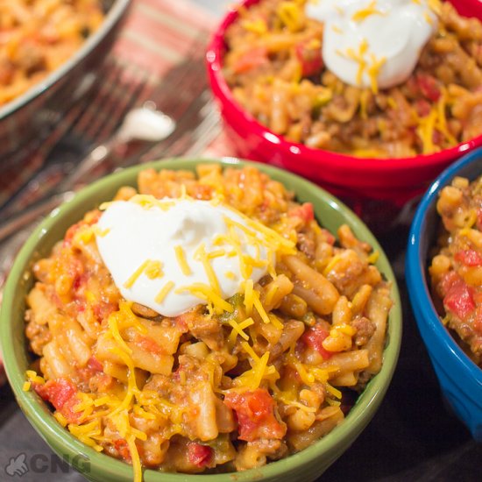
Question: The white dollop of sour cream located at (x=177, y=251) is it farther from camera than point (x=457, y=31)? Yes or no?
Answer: No.

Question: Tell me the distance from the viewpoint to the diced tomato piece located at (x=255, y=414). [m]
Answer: 0.300 metres.

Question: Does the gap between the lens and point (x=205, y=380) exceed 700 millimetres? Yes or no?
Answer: No.

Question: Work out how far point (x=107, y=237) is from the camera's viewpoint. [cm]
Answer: 32.8 centimetres.

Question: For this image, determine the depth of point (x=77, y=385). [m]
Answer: 0.319 metres.

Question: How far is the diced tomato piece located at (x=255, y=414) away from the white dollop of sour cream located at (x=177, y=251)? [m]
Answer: 0.055 metres.

